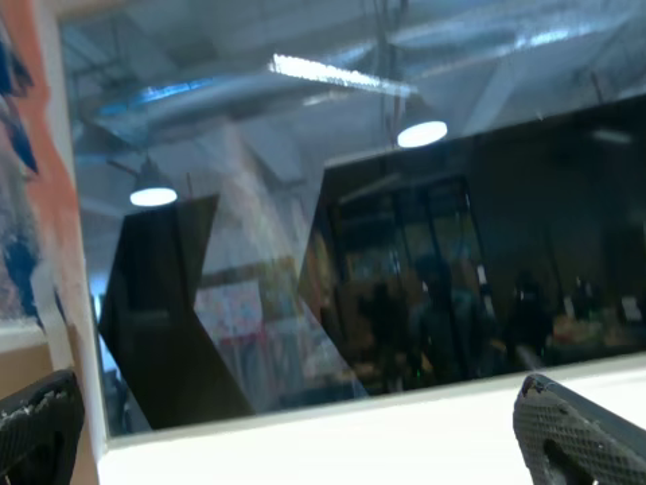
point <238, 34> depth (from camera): 812 millimetres.
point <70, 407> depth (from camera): 88 millimetres.
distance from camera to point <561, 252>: 741 millimetres.
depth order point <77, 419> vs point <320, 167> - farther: Point <320, 167>.
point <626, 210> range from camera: 737 millimetres.
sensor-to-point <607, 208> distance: 739 millimetres.
